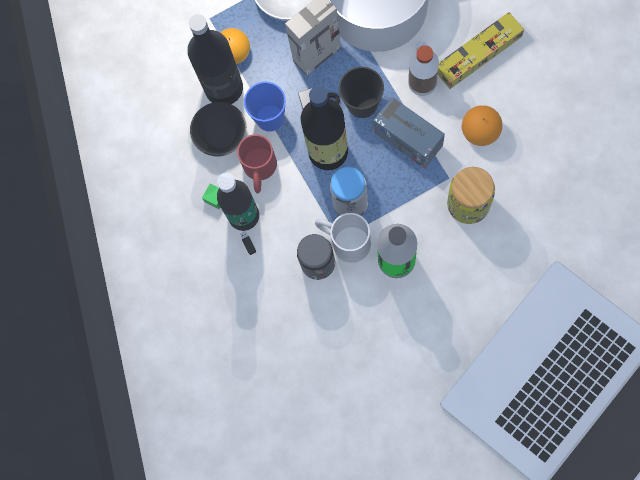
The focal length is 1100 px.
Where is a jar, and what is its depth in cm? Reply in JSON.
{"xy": [316, 256], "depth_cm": 193.0}
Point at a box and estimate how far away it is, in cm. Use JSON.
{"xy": [479, 50], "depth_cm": 207.9}
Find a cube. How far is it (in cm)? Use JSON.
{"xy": [211, 196], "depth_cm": 205.1}
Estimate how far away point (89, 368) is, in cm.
178.4
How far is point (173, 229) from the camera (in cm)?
207.4
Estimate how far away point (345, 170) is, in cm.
192.8
